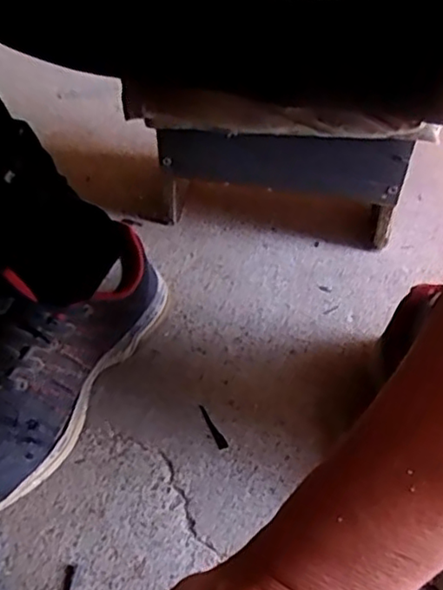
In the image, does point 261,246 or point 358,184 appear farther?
point 261,246

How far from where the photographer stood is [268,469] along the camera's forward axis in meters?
0.49

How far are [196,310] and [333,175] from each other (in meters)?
0.19

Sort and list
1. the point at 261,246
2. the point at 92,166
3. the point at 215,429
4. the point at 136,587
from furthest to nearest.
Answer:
1. the point at 92,166
2. the point at 261,246
3. the point at 215,429
4. the point at 136,587

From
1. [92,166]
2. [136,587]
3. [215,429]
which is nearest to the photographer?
[136,587]

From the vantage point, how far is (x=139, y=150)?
0.84 metres

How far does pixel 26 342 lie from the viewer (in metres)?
0.47

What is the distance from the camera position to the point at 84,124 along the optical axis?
34.55 inches

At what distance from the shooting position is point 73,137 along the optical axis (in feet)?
2.81

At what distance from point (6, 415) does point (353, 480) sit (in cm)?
29.9

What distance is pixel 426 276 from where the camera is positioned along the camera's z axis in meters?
0.68

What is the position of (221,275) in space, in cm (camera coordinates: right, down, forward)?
(0.0, -1.9, 66.4)

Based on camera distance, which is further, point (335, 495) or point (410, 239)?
point (410, 239)

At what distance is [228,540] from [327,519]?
21.9 centimetres

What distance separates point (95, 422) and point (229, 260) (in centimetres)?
24.6

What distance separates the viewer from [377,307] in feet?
2.07

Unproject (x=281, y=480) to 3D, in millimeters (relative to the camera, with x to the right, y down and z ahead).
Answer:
(48, 148, 481)

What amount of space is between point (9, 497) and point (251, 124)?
1.211 ft

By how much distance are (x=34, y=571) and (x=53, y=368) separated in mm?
148

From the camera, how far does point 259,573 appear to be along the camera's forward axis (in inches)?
10.03

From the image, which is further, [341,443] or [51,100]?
[51,100]

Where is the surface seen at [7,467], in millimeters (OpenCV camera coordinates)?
(-154, 124, 443)

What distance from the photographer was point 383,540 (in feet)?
0.76
